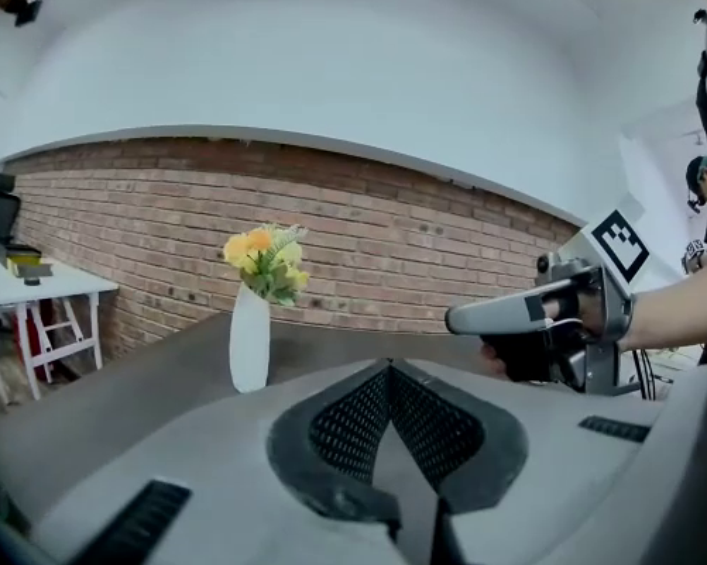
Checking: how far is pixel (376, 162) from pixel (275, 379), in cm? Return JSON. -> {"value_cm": 82.7}
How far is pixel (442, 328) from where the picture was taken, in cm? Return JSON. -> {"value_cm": 87.7}
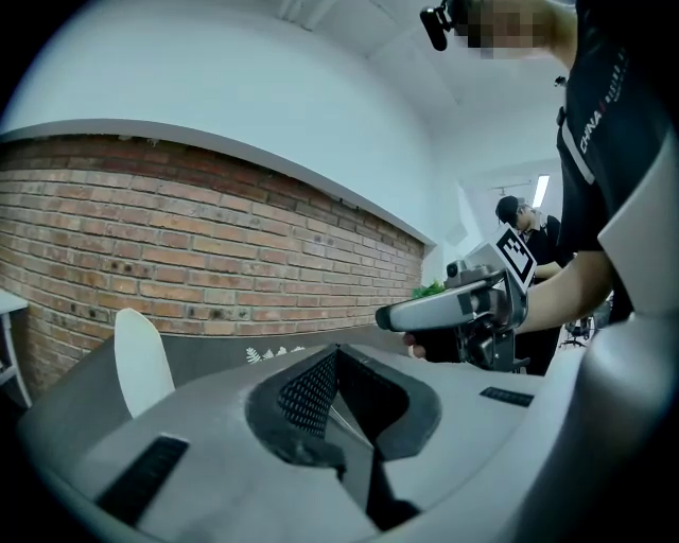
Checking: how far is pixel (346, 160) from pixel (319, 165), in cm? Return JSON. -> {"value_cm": 17.1}
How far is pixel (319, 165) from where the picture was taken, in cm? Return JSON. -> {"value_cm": 59.0}
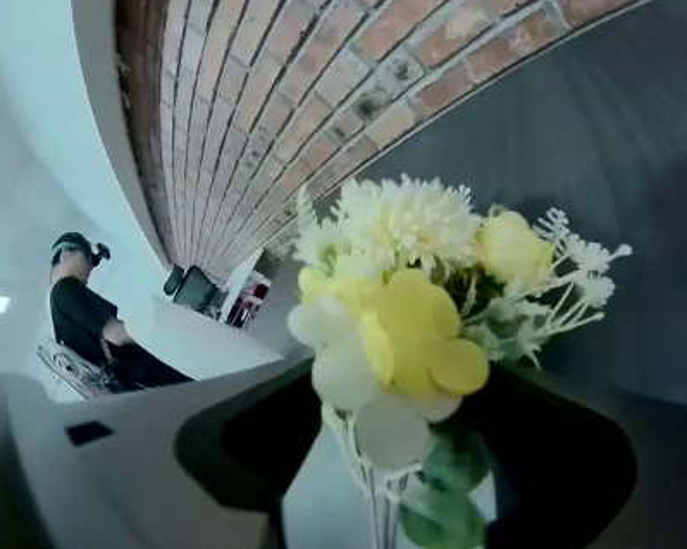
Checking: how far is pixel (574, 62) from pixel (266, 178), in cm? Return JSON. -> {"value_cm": 74.5}
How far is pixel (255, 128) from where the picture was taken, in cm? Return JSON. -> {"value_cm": 55.4}
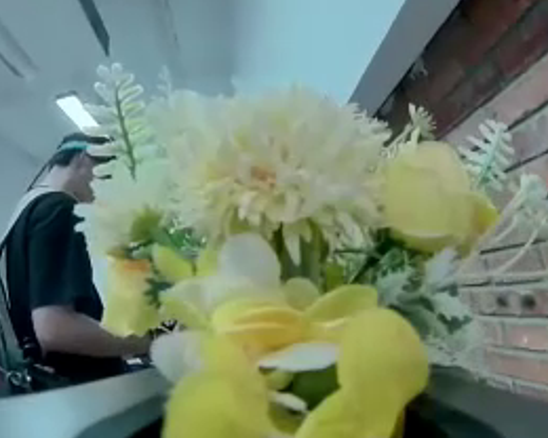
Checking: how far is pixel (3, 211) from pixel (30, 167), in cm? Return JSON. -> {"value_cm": 75.3}
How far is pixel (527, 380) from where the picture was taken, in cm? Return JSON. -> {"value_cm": 43.1}
